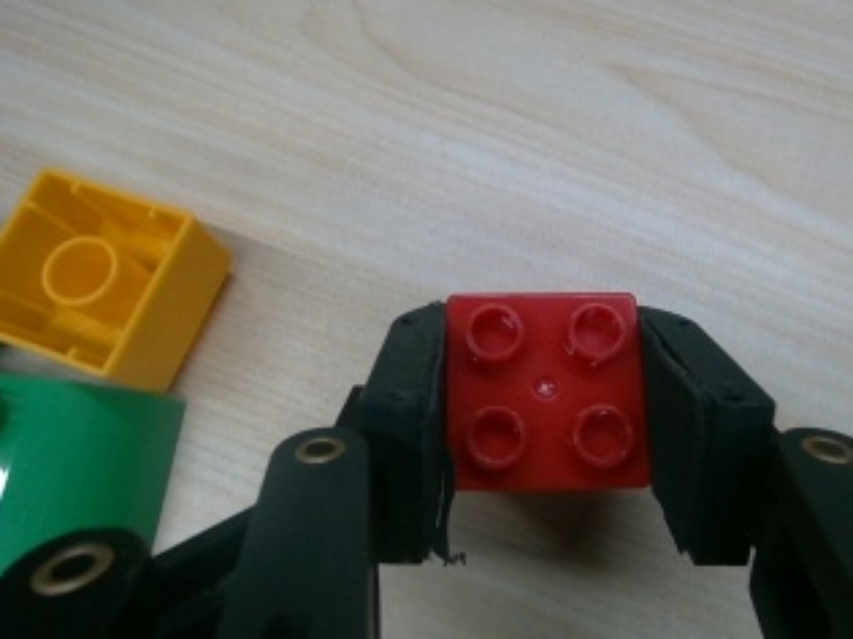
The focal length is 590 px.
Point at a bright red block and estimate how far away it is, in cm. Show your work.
Pixel: (542, 347)
Edge pixels: (548, 296), (548, 488)
Span in pixels = 488 - 296 = 192 px
Actual span ≈ 2.9 cm
Depth = focal length * actual span / span in pixels = 590 * 2.9 / 192 = 8.9 cm
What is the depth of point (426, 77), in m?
0.14
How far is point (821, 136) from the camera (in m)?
0.14
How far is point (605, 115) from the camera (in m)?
0.14
